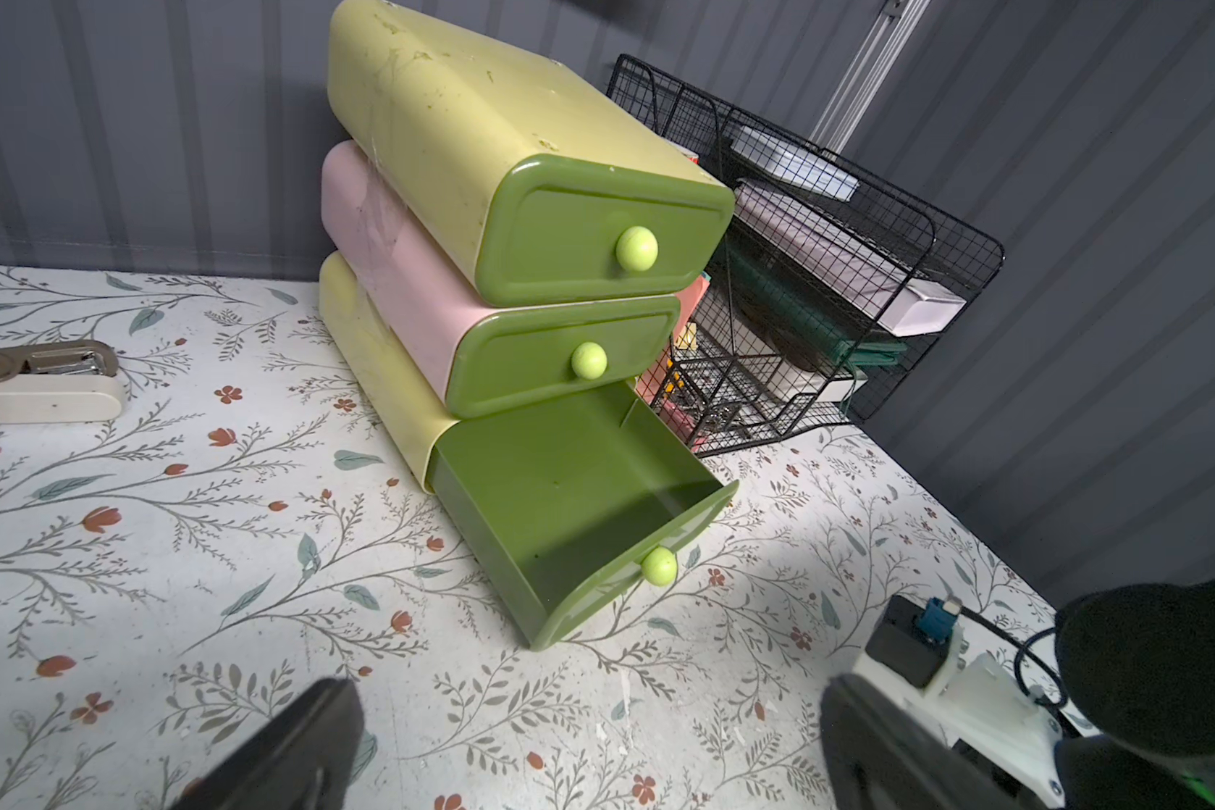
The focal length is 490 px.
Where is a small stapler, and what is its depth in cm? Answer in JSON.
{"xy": [49, 380], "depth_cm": 27.9}
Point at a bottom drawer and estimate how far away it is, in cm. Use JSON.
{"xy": [570, 486], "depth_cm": 39.0}
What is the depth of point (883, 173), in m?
0.69
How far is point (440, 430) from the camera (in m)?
0.30
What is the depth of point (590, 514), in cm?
37.7
